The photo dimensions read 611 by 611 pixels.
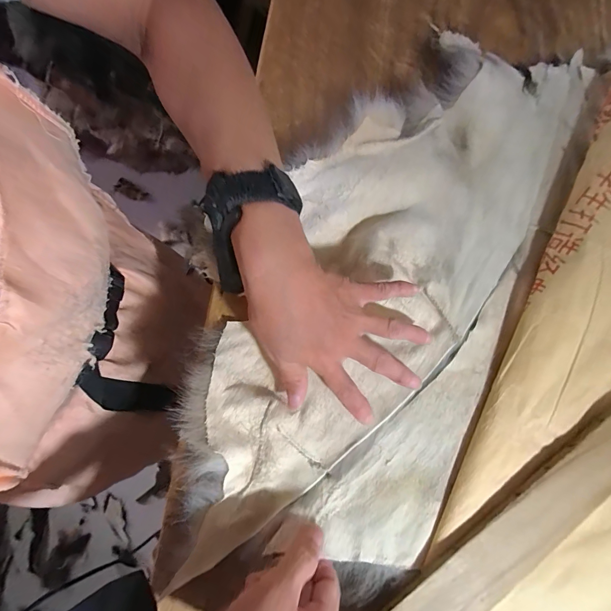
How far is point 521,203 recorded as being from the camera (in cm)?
33.3

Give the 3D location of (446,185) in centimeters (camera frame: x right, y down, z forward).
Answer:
(14.1, -11.7, 32.9)

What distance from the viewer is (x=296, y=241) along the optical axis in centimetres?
22.5

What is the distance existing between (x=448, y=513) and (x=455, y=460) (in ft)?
0.137

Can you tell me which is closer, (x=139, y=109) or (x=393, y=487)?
(x=393, y=487)

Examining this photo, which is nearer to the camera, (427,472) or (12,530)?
(427,472)

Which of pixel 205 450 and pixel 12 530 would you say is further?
pixel 12 530

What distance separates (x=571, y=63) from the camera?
15.49 inches

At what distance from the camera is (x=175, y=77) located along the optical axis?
0.224 meters

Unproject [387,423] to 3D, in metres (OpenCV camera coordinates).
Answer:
(0.073, 0.104, 0.285)

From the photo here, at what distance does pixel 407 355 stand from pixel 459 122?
0.814 feet

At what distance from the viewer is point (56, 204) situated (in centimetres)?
22.1

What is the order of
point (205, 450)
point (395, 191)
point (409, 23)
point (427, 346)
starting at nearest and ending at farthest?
point (205, 450) → point (427, 346) → point (395, 191) → point (409, 23)

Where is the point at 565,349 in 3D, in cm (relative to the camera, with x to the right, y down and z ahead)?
(23.4, 4.0, 28.6)

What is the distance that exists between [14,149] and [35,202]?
0.089 ft

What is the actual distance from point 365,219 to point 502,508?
275 millimetres

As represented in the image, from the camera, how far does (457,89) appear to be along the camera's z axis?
0.348 meters

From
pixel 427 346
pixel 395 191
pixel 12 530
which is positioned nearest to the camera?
pixel 427 346

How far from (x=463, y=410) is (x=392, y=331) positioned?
0.343 feet

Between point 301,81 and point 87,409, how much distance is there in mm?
402

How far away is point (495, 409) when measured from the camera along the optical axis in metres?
0.275

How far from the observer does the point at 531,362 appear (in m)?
0.284

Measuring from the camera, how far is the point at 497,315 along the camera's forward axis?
310 millimetres
